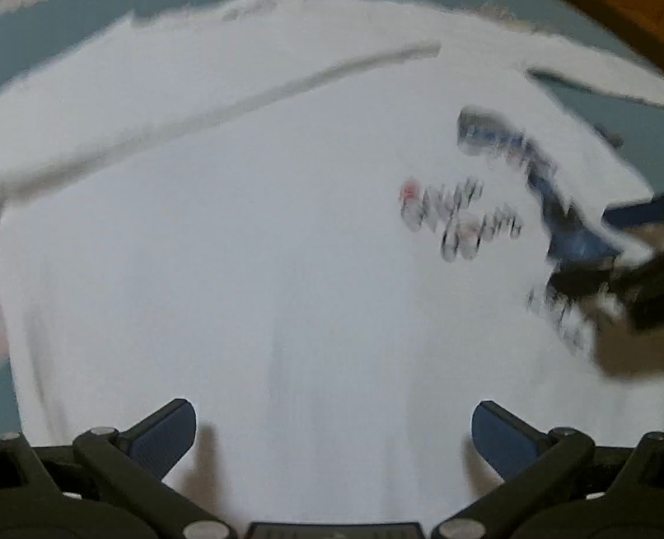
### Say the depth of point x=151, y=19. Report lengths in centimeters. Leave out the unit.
36.7

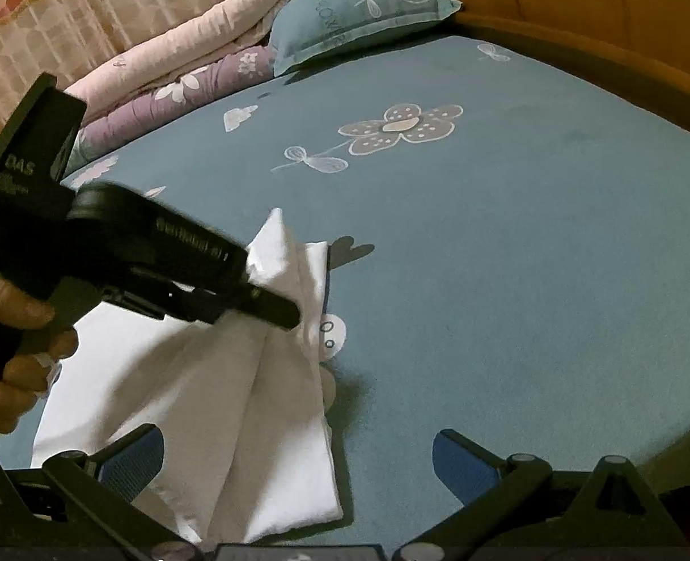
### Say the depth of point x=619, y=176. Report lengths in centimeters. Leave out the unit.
30.3

